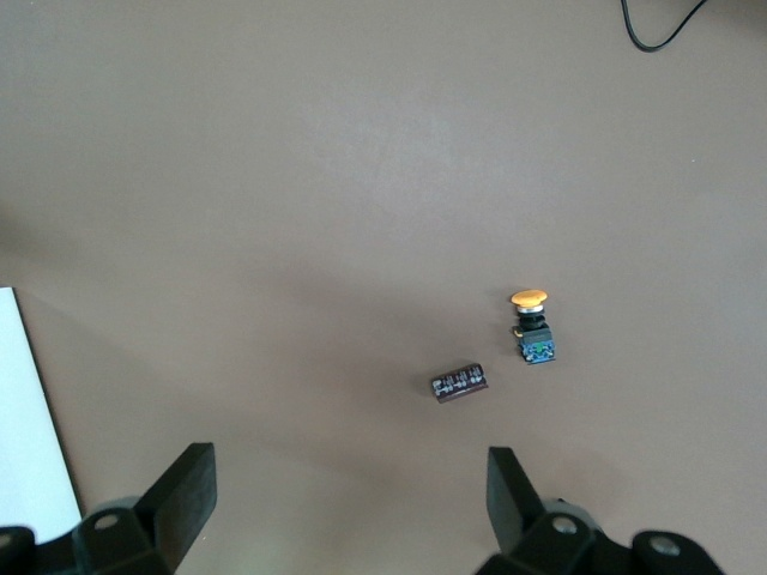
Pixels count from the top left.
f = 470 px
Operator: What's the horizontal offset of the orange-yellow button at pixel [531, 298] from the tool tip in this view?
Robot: 6.9 in right.
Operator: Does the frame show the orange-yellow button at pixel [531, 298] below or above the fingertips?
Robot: Above.
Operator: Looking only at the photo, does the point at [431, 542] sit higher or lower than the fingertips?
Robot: Lower.
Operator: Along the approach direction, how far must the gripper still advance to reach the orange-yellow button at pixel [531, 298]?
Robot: Approximately 13.9 in.
